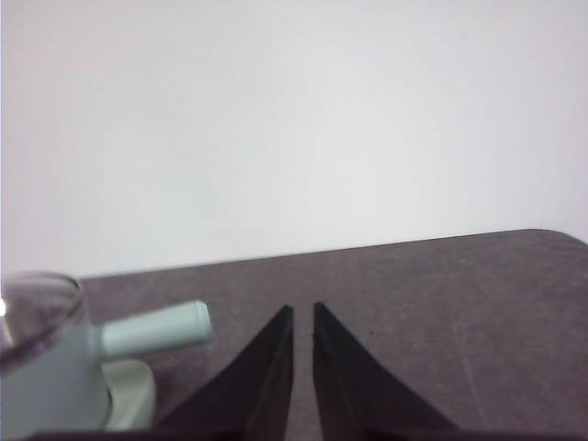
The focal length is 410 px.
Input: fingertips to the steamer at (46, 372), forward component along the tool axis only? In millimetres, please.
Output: Looks like 96 millimetres.
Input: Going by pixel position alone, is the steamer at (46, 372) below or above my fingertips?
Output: In the camera image, the steamer at (46, 372) is below the fingertips.
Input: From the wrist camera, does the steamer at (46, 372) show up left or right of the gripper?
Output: Left, I think.
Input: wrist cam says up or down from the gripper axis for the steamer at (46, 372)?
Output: Down in the wrist-cam view.
